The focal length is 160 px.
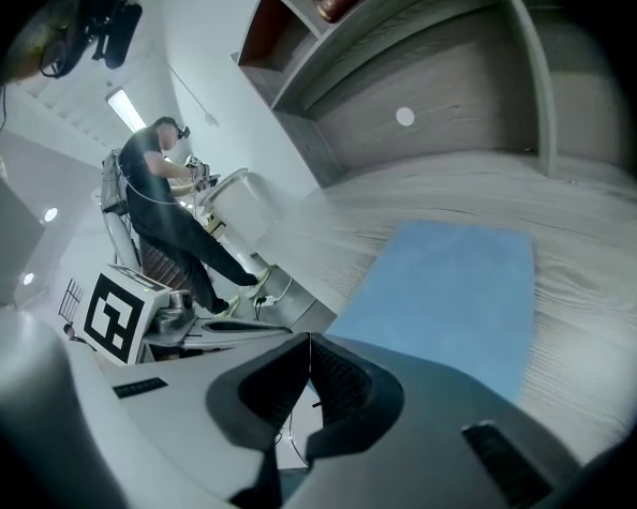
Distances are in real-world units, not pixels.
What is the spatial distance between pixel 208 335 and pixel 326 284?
14.9 cm

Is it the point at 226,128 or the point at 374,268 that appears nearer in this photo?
the point at 374,268

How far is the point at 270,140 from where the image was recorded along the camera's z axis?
76.9cm

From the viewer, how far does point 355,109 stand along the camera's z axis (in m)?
0.37

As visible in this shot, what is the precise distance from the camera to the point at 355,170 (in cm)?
53.5

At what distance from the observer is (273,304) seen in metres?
1.05

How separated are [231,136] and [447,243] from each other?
1.49 m

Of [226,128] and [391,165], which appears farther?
[226,128]

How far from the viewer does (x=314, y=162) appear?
0.53 m

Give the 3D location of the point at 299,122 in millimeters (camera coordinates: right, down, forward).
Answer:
(-62, -453, 463)

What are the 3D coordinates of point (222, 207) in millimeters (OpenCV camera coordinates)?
(-671, -332, 1009)

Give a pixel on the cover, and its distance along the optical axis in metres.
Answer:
[455, 288], 0.114 metres

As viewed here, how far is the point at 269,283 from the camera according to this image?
128.4 centimetres

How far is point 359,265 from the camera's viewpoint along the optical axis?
0.21m

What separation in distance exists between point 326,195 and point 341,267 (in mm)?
340

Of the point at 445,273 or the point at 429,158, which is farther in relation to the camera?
the point at 429,158

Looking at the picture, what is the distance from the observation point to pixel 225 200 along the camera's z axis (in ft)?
3.22

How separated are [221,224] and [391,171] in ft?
5.62
